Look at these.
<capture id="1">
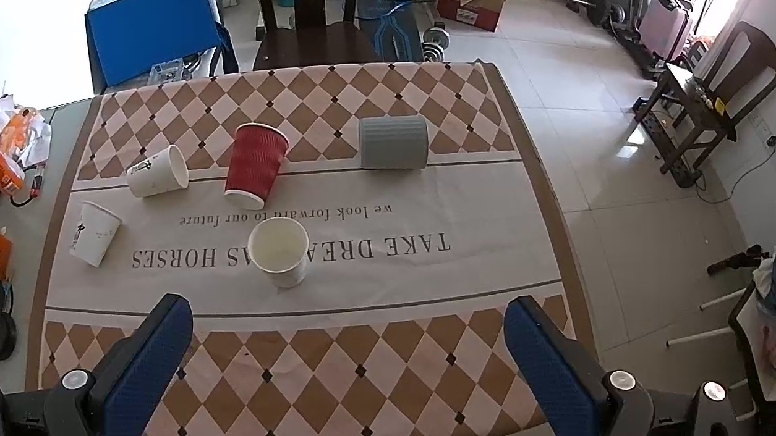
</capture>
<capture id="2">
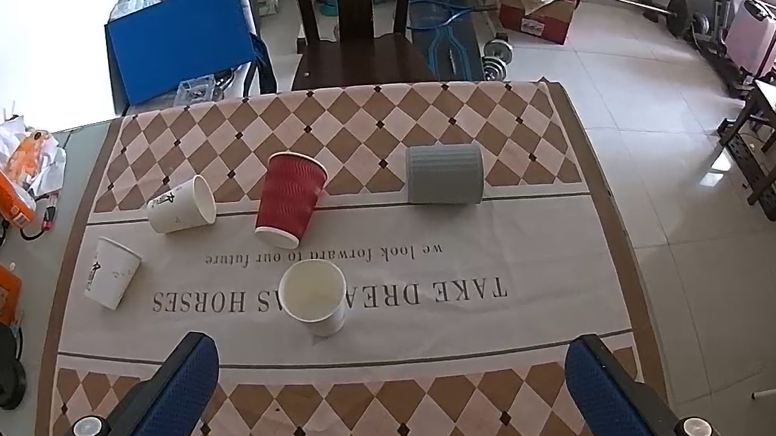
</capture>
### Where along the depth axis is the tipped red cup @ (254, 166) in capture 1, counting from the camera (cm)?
54.7 centimetres

